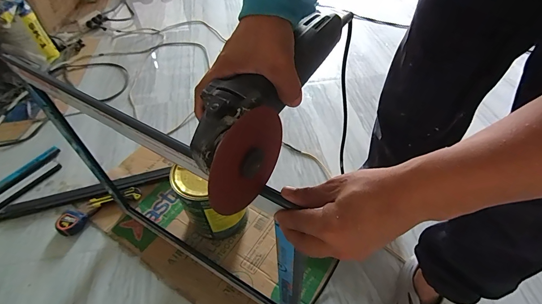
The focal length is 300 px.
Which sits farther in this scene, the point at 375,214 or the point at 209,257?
the point at 209,257

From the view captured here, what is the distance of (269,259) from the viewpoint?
0.782 m

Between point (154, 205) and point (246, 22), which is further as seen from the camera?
point (154, 205)

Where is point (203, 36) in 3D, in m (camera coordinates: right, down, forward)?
(-0.353, -0.605, 1.610)

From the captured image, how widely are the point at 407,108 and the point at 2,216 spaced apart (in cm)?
114.7

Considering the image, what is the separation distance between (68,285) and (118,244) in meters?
0.143

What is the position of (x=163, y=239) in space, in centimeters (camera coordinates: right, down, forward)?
(-29.1, 23.9, 82.8)

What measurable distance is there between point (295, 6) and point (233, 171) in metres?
0.186

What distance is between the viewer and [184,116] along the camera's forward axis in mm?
1165

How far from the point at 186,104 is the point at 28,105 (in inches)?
25.46

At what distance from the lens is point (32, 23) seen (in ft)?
4.617

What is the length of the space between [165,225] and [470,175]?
0.808 metres

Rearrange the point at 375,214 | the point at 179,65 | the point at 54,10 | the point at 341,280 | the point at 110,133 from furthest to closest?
1. the point at 54,10
2. the point at 179,65
3. the point at 110,133
4. the point at 341,280
5. the point at 375,214

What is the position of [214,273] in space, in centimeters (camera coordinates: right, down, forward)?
(-14.2, 30.8, 76.5)

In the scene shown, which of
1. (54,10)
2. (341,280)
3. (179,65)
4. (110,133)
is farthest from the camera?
(54,10)

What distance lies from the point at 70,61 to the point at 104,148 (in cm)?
69.9

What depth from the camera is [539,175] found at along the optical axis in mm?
199

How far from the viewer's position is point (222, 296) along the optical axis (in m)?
0.729

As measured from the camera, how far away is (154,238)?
83.6cm

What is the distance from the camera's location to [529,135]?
0.201m

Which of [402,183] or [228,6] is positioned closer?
[402,183]

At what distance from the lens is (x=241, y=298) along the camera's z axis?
2.369 ft

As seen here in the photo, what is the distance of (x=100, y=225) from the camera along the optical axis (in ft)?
2.858
